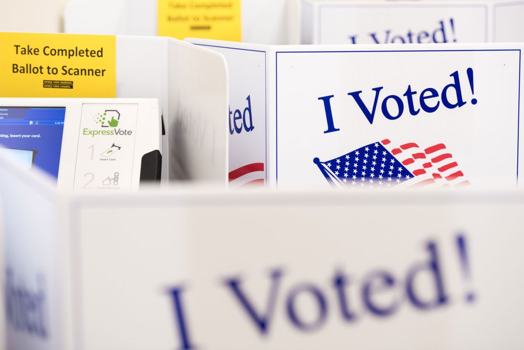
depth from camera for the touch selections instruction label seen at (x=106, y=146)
158.5cm.
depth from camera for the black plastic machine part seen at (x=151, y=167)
156.6cm.
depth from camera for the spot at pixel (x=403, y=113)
166.4cm.
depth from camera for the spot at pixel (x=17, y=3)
204.4cm.
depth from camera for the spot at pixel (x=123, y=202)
100.5cm.
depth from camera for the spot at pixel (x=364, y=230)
101.6cm.
